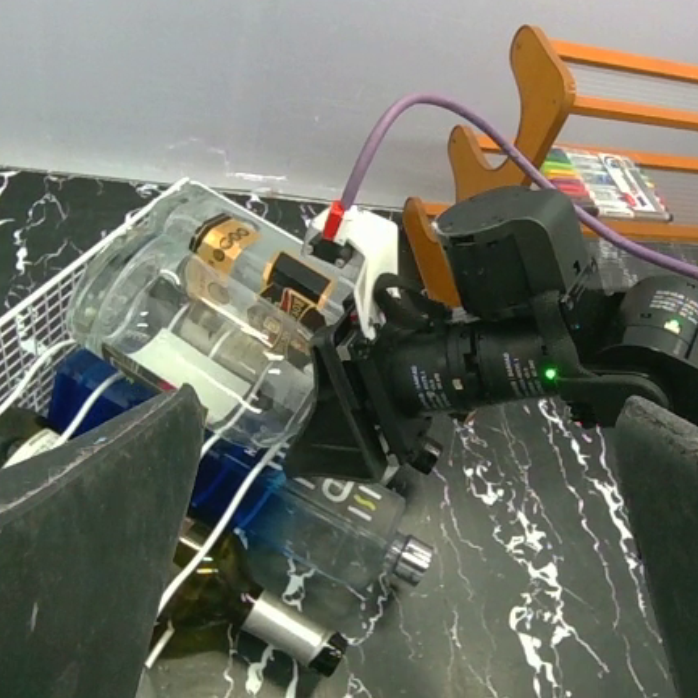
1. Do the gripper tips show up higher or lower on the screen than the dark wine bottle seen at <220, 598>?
Higher.
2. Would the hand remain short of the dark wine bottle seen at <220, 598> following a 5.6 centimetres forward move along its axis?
Yes.
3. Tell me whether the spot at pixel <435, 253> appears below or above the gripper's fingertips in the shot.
Above.
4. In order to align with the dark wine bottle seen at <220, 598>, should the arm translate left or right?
Left.
